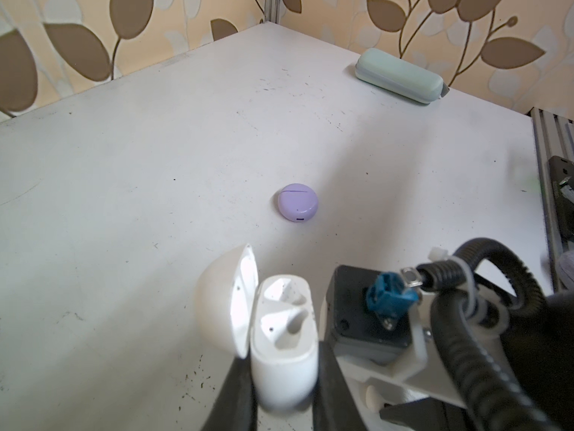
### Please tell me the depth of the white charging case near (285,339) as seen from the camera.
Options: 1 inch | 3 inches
3 inches

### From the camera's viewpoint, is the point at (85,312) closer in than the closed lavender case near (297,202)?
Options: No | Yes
Yes

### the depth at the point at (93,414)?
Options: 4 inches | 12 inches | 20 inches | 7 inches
7 inches

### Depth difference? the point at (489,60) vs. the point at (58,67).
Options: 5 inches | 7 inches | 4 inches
7 inches

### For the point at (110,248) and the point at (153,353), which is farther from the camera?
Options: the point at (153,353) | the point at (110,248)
the point at (110,248)

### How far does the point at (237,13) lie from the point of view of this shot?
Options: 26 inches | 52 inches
26 inches

